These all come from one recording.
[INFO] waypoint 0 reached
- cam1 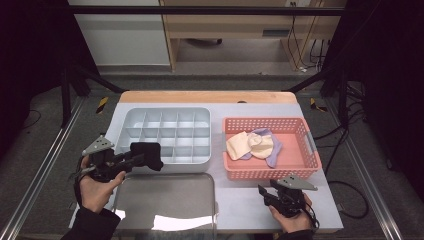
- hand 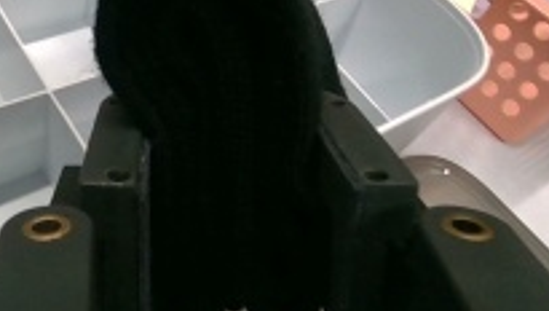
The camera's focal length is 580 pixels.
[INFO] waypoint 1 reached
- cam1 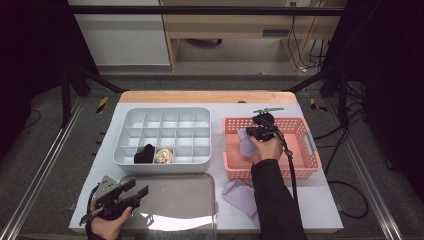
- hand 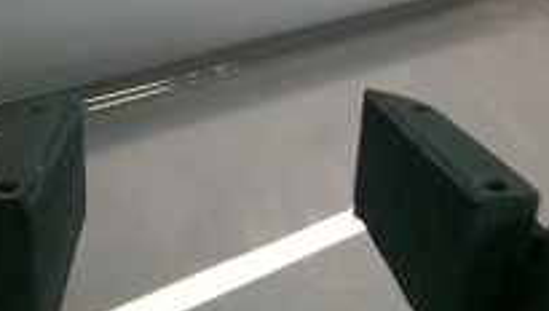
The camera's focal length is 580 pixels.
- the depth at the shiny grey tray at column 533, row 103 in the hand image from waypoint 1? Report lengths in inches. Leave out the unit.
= 9.2
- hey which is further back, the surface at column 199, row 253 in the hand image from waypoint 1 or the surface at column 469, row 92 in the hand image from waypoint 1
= surface at column 469, row 92 in the hand image from waypoint 1
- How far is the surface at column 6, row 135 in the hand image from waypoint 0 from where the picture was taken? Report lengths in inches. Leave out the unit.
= 8.1
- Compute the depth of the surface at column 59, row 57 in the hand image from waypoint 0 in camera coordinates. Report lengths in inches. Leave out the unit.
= 11.1
